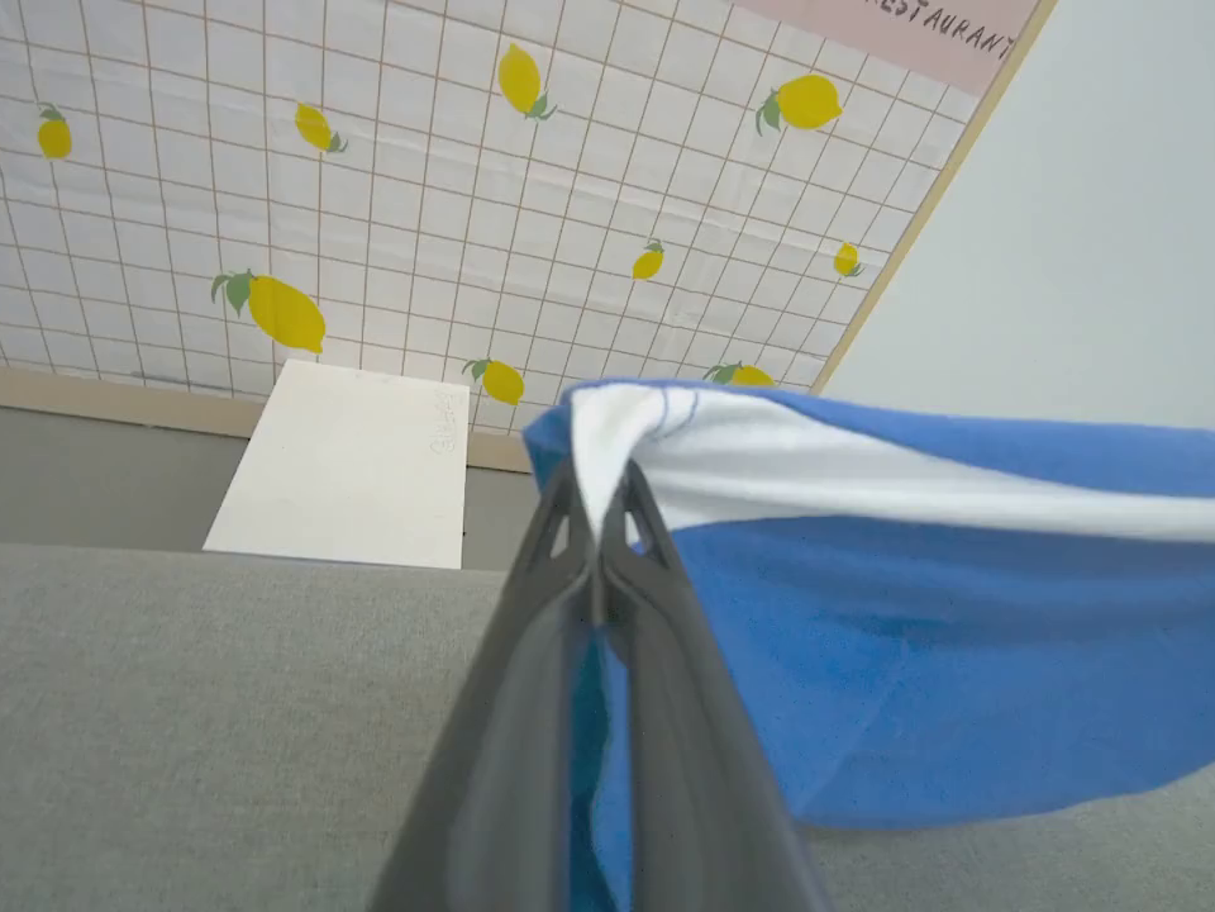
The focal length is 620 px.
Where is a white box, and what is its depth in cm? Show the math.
Position in the image: (348, 461)
Edge pixels: (244, 453), (464, 473)
Apparent size = √((464 − 244)² + (473 − 453)²) = 221 px
Physical size ≈ 22.0 cm
Distance = focal length × physical size ÷ apparent size = 620 × 22.0 ÷ 221 = 61.7 cm
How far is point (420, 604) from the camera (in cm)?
29.7
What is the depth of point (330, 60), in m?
0.542
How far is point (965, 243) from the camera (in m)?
0.838
